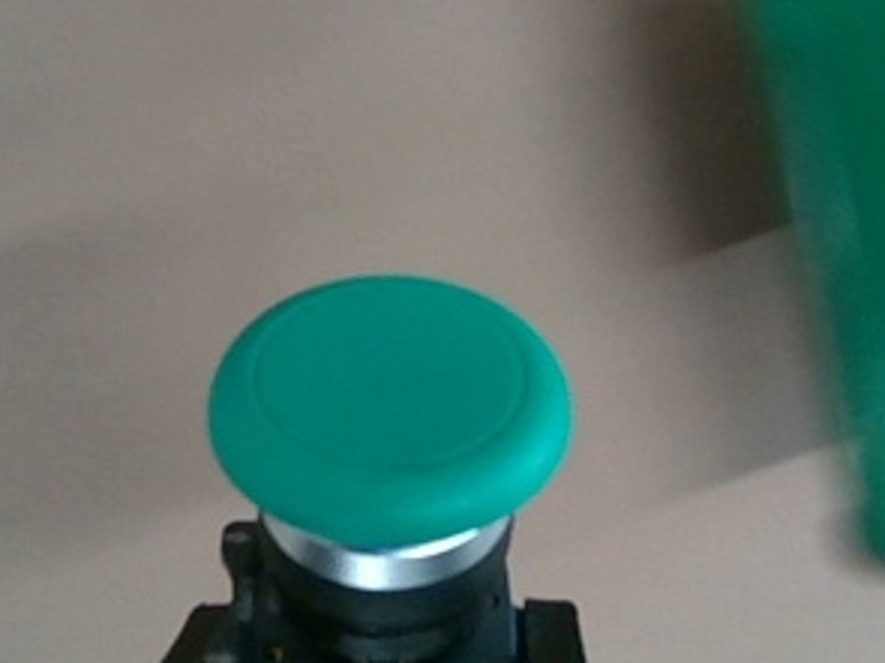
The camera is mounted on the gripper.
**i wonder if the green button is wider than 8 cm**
nope

